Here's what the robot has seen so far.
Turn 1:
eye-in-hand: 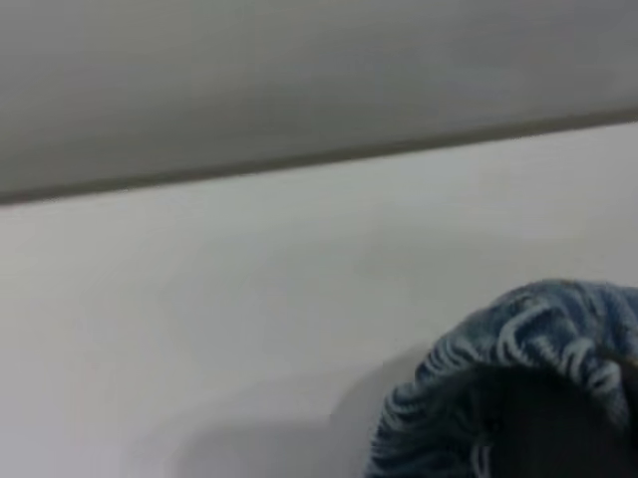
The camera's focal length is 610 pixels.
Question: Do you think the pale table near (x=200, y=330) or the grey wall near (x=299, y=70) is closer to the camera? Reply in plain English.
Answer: In this photo, of the pale table near (x=200, y=330) and the grey wall near (x=299, y=70), the one closer to the camera is the pale table.

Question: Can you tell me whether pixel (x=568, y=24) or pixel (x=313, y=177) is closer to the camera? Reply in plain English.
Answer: Measured from the camera, the closer of pixel (x=568, y=24) and pixel (x=313, y=177) is pixel (x=313, y=177).

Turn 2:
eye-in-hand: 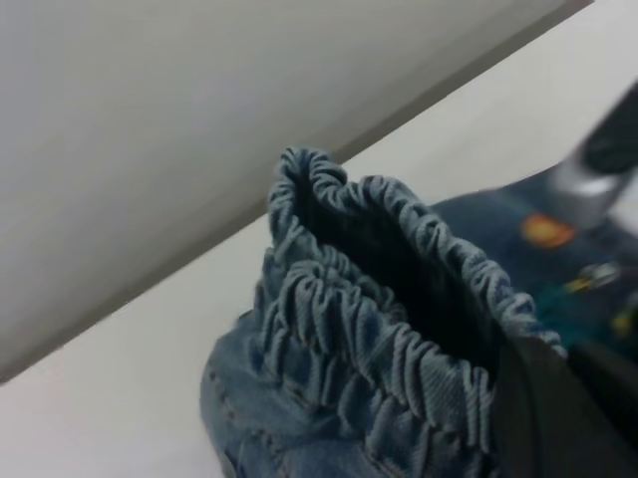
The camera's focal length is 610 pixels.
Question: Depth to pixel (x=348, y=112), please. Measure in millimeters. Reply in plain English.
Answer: The depth at pixel (x=348, y=112) is 520 millimeters.

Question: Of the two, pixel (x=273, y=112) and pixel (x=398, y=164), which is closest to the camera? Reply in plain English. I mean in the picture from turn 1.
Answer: Between pixel (x=273, y=112) and pixel (x=398, y=164), the one closer to the camera is pixel (x=398, y=164).

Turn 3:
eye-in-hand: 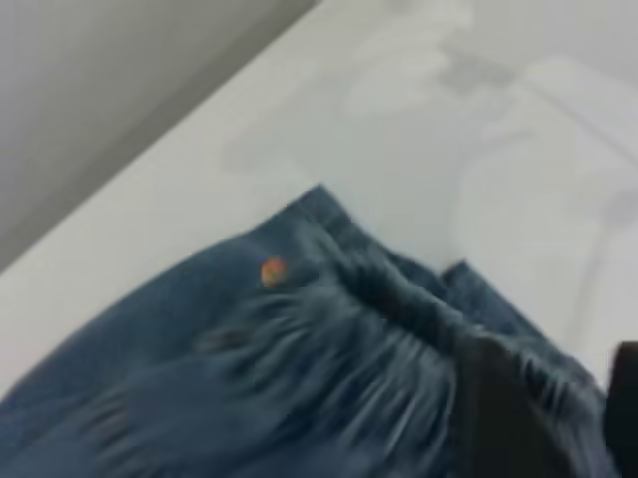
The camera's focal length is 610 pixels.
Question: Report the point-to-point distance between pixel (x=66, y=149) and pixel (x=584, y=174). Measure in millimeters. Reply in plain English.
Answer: Measured in 3D, the distance from pixel (x=66, y=149) to pixel (x=584, y=174) is 346 millimeters.

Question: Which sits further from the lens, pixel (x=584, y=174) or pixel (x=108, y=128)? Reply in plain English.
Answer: From the camera's viewpoint, the farther of pixel (x=108, y=128) and pixel (x=584, y=174) is pixel (x=108, y=128).

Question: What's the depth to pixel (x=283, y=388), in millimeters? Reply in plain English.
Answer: Pixel (x=283, y=388) has a depth from the camera of 305 millimeters.

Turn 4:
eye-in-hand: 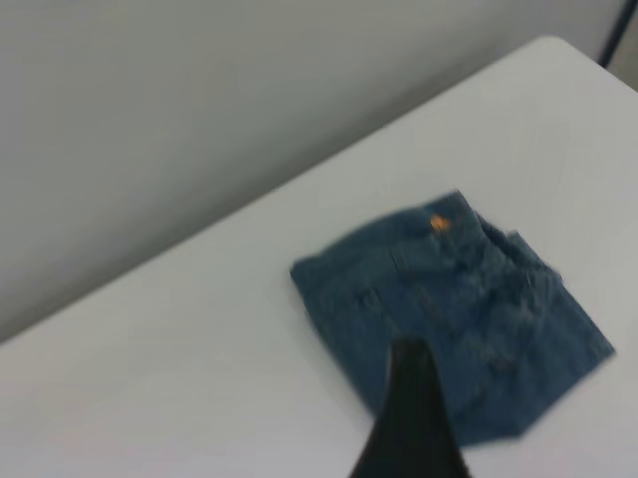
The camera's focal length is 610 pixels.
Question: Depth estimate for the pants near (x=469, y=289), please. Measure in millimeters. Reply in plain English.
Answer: Seen from the camera, the pants near (x=469, y=289) lie at a depth of 672 millimeters.

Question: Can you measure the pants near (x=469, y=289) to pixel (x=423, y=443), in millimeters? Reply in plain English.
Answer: As the crow flies, the pants near (x=469, y=289) to pixel (x=423, y=443) is 602 millimeters.

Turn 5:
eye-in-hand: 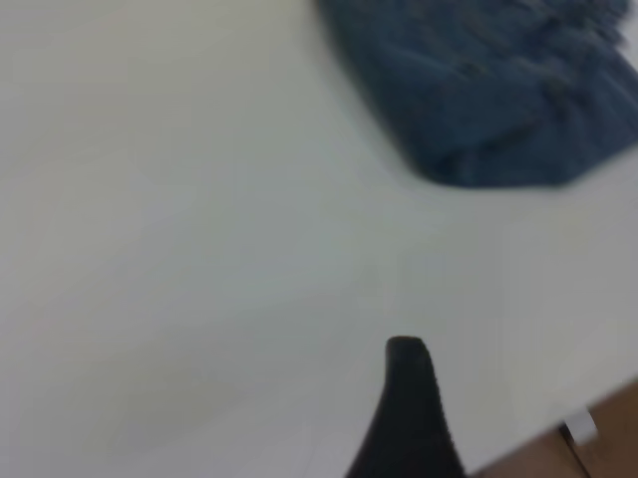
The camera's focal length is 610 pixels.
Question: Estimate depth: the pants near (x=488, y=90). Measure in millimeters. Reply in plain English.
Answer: The distance from the camera to the pants near (x=488, y=90) is 540 millimeters.

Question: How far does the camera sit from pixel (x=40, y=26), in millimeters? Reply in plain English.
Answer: Along the camera's viewing axis, pixel (x=40, y=26) is 584 millimeters out.

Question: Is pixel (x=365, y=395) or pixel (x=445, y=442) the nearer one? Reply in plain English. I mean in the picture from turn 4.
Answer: For pixel (x=365, y=395) versus pixel (x=445, y=442), closer to the camera is pixel (x=445, y=442).

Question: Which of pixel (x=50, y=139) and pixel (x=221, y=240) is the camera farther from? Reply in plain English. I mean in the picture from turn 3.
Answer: Comparing pixel (x=221, y=240) and pixel (x=50, y=139), the more distant object is pixel (x=50, y=139).

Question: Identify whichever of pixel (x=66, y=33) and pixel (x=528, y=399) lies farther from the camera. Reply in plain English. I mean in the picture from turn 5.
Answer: Seen from the camera, of pixel (x=66, y=33) and pixel (x=528, y=399) the further one is pixel (x=66, y=33).

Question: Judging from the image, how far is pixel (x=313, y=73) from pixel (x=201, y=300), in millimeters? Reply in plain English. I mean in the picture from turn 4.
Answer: In the real scene, pixel (x=313, y=73) and pixel (x=201, y=300) are separated by 316 millimeters, point to point.

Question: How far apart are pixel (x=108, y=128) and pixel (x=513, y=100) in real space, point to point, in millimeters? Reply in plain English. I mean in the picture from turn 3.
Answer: From pixel (x=108, y=128) to pixel (x=513, y=100) it is 289 millimeters.

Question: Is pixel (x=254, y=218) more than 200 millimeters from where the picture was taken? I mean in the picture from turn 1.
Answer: yep

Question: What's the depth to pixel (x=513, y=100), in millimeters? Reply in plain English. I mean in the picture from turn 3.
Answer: Along the camera's viewing axis, pixel (x=513, y=100) is 399 millimeters out.

